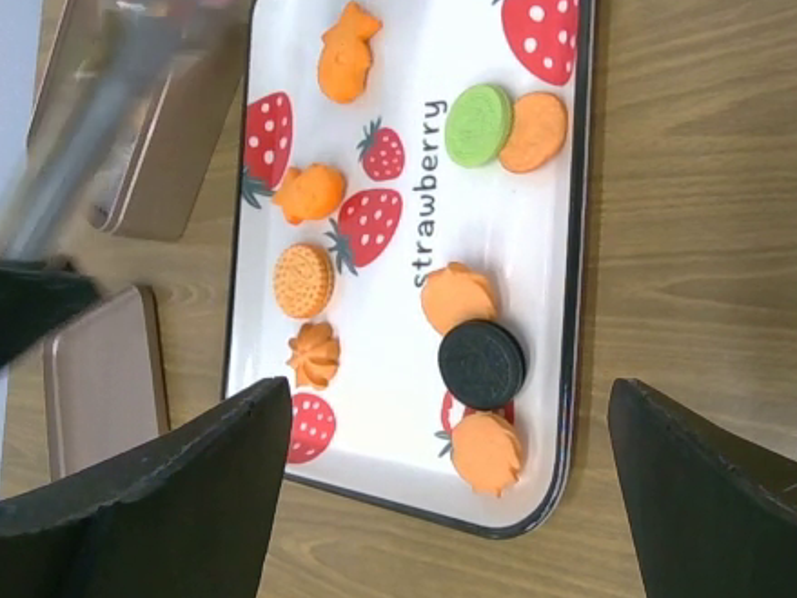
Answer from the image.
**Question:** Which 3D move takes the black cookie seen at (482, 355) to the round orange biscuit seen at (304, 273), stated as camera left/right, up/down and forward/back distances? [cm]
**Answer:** 10.8 cm to the left, 4.2 cm up, 9.8 cm forward.

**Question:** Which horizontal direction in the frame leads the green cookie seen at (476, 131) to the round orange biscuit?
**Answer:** Left.

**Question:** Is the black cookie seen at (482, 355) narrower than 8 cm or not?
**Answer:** Yes.

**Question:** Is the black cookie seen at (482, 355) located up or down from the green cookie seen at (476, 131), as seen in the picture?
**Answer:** Down.

